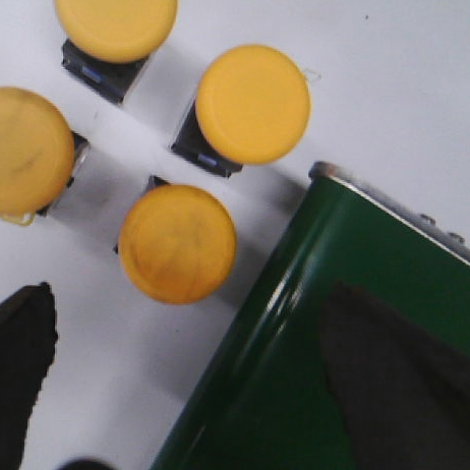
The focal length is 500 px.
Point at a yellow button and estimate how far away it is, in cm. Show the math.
Position in the image: (252, 106)
Edge pixels: (252, 45), (252, 163)
Size in pixels = 163 - 45 = 118 px
Real size ~ 3.8 cm
Distance from the camera = focal length * real size / size in pixels = 500 * 3.8 / 118 = 16.1 cm
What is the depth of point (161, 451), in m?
0.18
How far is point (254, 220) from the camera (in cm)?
24.0
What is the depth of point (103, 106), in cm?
22.8
